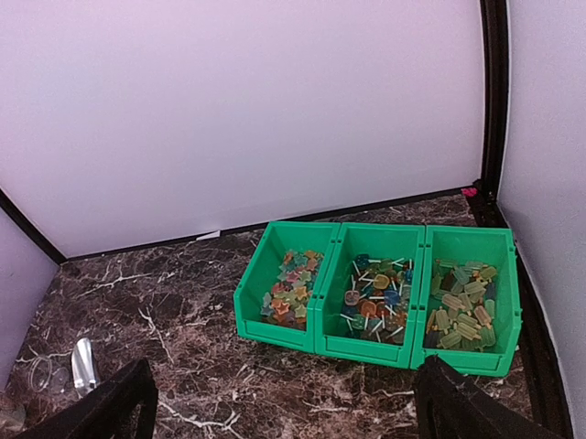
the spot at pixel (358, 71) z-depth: 16.4 inches.
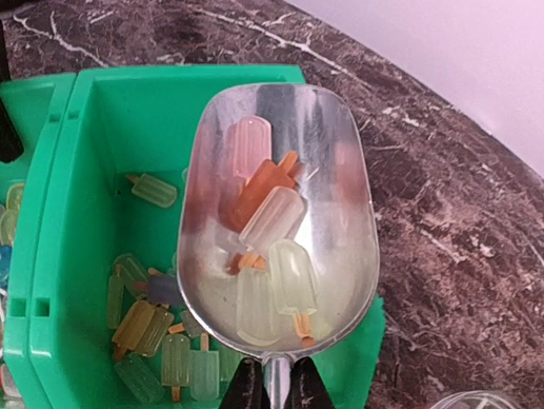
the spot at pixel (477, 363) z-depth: 8.6 inches.
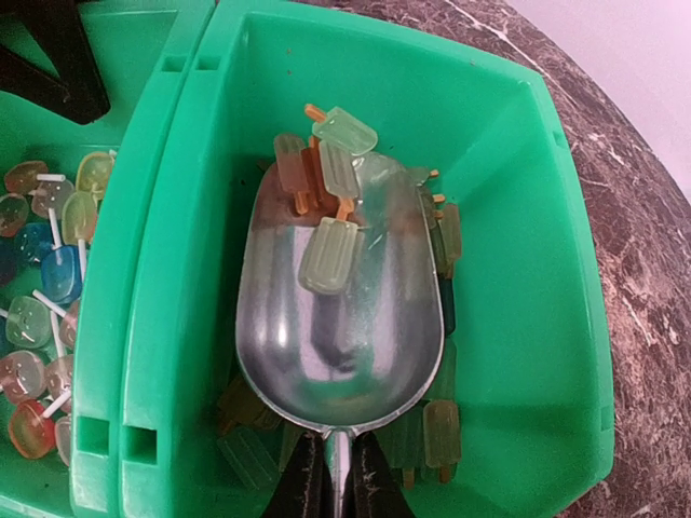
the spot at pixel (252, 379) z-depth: 3.4 inches.
